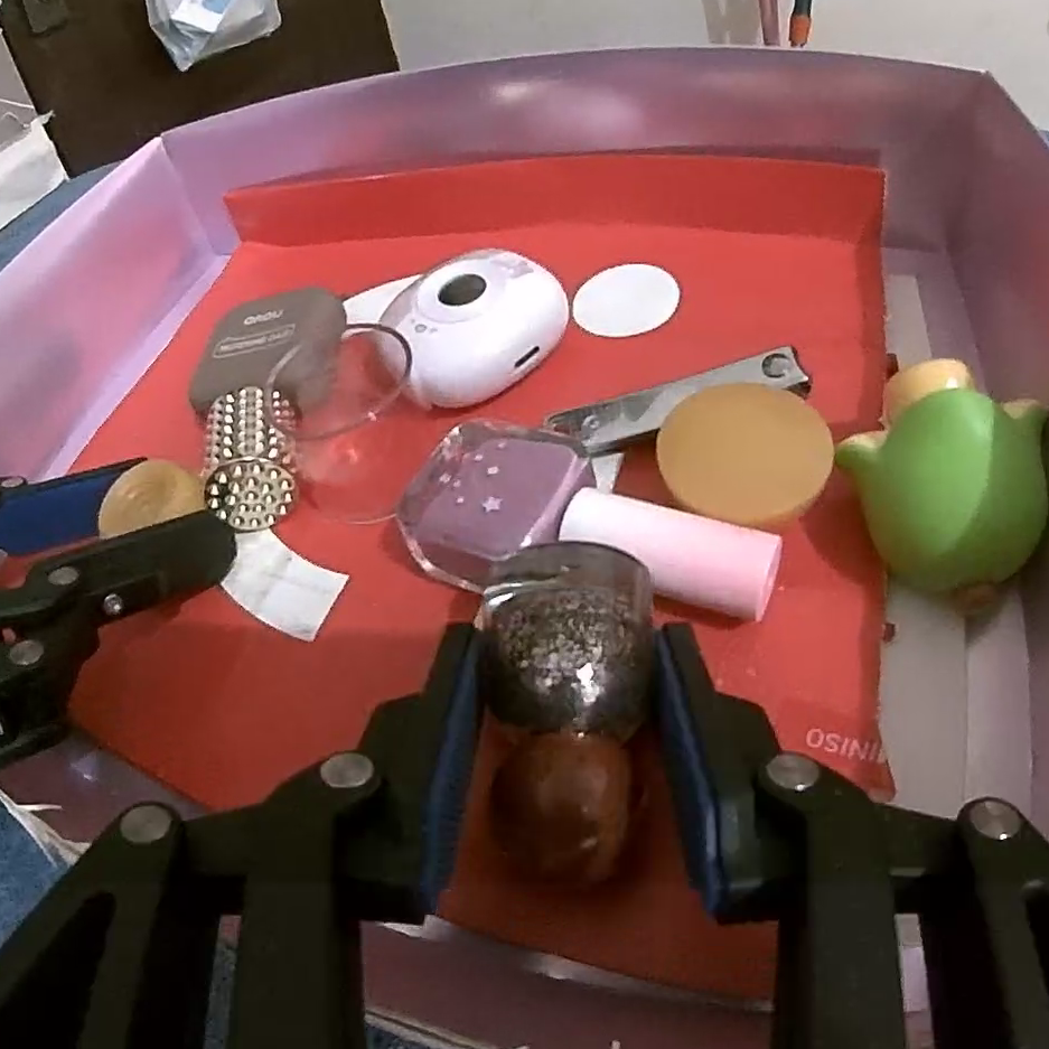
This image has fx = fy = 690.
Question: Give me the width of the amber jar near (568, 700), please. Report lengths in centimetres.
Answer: 2.5 centimetres

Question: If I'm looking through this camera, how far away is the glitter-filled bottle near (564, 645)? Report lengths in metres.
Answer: 0.106 metres

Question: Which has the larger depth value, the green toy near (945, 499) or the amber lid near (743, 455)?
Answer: The amber lid

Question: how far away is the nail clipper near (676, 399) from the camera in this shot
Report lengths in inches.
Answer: 6.4 inches

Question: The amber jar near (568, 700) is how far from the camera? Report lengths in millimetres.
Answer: 102 millimetres

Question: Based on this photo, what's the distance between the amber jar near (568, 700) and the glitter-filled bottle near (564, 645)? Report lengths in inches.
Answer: 0.3 inches

